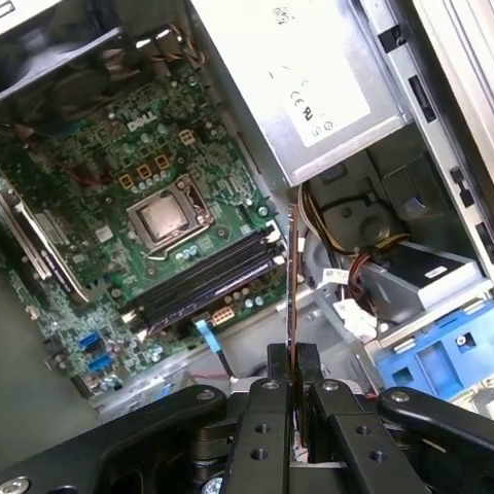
### Suppose you stand behind the camera facing the same way. Which shoulder, left or right, is the green motherboard at x=105, y=175 farther from?
right

### In a per-half count of items, which half's total, right or left, does the green motherboard at x=105, y=175 add to?
left

